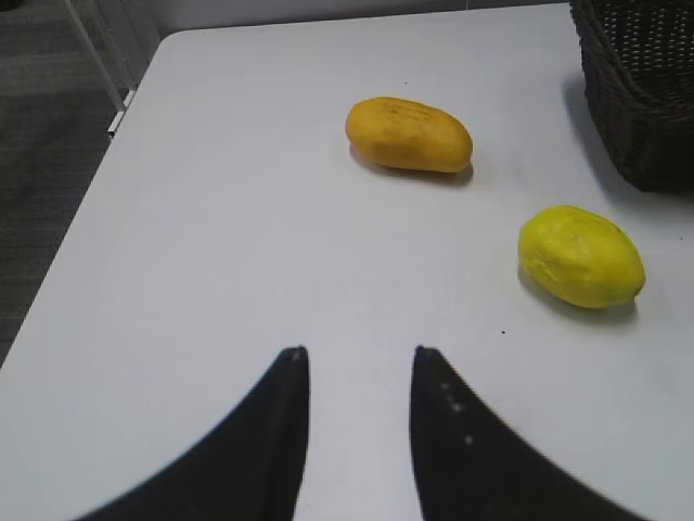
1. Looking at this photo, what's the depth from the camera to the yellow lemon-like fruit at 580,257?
It's 0.329 meters away.
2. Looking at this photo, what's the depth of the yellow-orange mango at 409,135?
It's 0.423 meters away.
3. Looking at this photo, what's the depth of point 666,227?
It's 0.403 meters away.
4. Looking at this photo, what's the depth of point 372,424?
It's 0.325 meters away.
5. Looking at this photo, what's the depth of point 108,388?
It's 0.354 meters away.
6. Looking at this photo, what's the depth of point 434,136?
It's 0.419 meters away.
